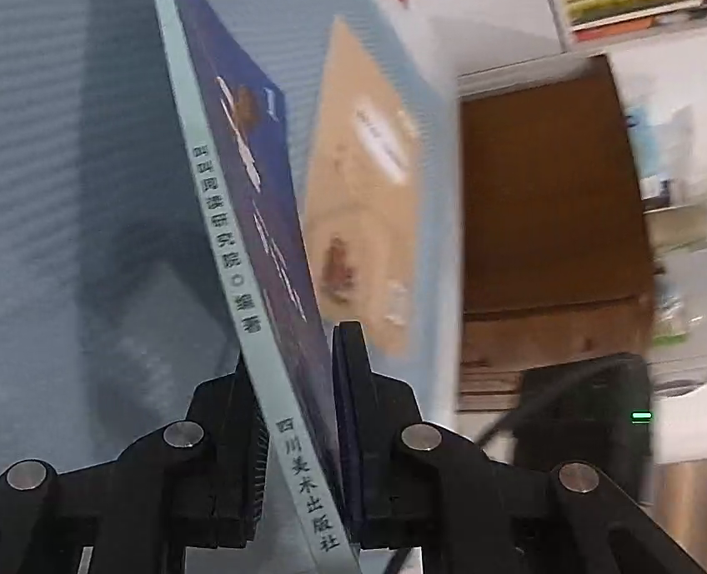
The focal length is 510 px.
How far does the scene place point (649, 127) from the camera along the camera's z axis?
27.64 inches

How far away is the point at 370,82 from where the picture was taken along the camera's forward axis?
38.1 cm

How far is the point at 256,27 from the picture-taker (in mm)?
253

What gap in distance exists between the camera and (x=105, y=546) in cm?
5.6

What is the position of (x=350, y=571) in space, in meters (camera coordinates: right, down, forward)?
(0.001, 0.042, 0.067)

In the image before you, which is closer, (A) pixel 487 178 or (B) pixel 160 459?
(B) pixel 160 459

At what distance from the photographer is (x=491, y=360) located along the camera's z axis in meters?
0.845

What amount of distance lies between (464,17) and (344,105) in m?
0.381

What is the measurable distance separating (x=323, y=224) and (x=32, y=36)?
19.5 cm

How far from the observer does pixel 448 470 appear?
0.253 ft

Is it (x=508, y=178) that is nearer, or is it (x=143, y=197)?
(x=143, y=197)

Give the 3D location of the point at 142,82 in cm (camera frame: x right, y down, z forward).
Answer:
(-8.5, -8.1, 18.2)

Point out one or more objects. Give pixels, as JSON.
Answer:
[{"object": "blue book", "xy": [241, 183]}]

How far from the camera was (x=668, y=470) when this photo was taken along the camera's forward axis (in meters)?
1.396

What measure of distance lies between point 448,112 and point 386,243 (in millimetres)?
289

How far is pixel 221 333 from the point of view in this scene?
8.64 inches

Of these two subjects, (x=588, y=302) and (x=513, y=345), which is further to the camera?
(x=513, y=345)

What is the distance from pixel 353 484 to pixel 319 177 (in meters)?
0.240
